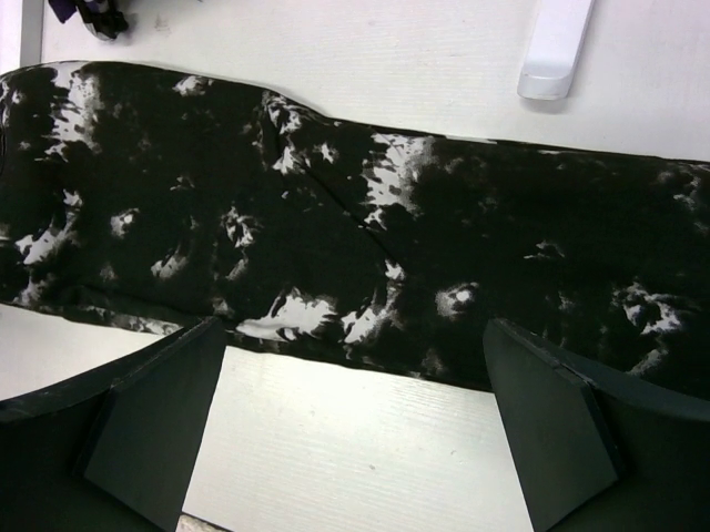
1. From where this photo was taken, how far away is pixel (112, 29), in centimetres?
39.3 centimetres from the camera.
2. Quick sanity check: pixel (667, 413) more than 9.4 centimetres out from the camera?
no
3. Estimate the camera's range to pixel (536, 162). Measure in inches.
Looks like 11.1 inches.
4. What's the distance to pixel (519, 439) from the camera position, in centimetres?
Approximately 12.3 centimetres.
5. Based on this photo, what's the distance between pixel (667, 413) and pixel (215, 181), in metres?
Somewhere around 0.348 metres.
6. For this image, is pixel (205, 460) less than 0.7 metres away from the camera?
yes
